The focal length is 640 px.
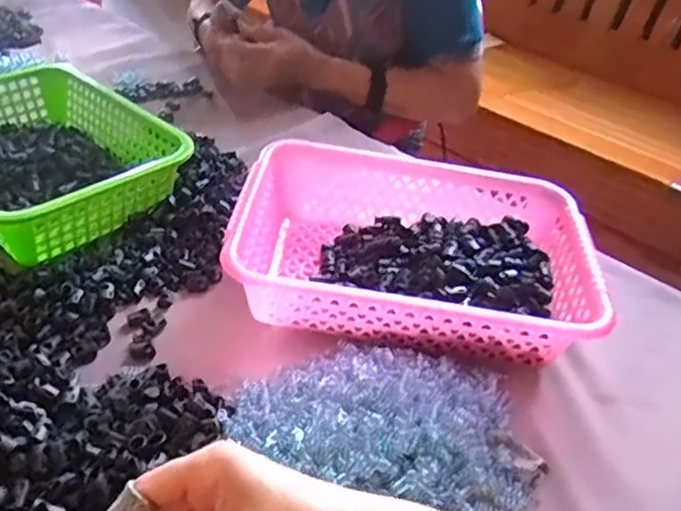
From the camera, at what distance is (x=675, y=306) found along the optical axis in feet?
2.09

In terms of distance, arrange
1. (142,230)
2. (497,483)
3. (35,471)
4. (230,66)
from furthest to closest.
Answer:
(230,66) > (142,230) > (497,483) > (35,471)

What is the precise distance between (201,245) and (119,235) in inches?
3.41

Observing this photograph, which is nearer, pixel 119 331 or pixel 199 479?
pixel 199 479

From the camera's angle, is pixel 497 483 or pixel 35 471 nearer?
pixel 35 471

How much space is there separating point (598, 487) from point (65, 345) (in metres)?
0.42

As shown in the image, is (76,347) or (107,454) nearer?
(107,454)

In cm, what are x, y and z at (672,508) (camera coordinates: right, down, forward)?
(23.4, 17.9, 46.8)

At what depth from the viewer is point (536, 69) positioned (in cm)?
174.8

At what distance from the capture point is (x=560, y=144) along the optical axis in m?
1.42

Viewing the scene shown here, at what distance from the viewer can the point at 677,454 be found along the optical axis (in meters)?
0.50

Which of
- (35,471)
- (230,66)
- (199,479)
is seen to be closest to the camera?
(199,479)

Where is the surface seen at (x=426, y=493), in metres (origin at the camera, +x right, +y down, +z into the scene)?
(0.056, 0.156, 0.426)

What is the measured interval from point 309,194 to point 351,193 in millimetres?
44

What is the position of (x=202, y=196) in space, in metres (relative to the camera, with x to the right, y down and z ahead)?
(-0.146, -0.062, 0.663)

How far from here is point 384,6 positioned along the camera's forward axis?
1025mm

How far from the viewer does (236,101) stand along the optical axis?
3.106 ft

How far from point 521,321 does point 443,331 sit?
62 millimetres

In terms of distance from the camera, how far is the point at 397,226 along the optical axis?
65.3 centimetres

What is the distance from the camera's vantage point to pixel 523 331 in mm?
494

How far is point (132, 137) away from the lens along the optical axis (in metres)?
0.72

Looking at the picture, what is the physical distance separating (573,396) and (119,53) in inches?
36.67

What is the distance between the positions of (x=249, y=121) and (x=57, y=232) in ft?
1.45
